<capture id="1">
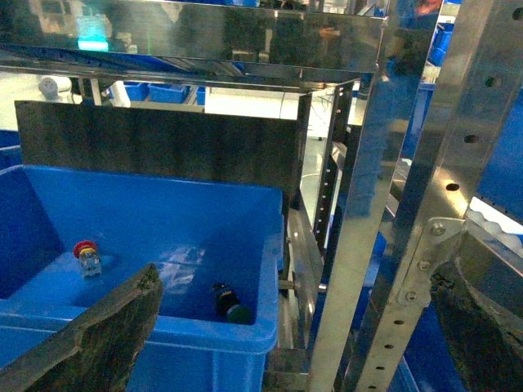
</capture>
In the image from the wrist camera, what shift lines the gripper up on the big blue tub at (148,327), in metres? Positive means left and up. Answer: [0.042, -0.005]
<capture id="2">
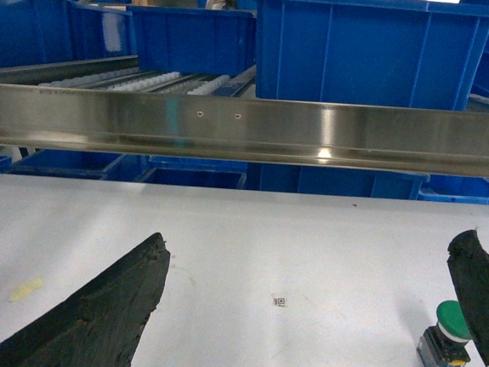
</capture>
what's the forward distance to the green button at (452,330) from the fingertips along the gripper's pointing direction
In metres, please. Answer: 0.117
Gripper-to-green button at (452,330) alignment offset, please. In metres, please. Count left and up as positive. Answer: [-0.143, -0.205]
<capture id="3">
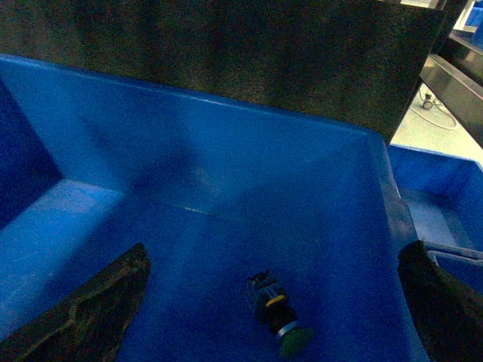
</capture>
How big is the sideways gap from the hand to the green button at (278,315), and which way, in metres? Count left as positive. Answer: -0.019
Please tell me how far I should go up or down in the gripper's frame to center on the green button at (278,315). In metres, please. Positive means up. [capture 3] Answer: -0.176
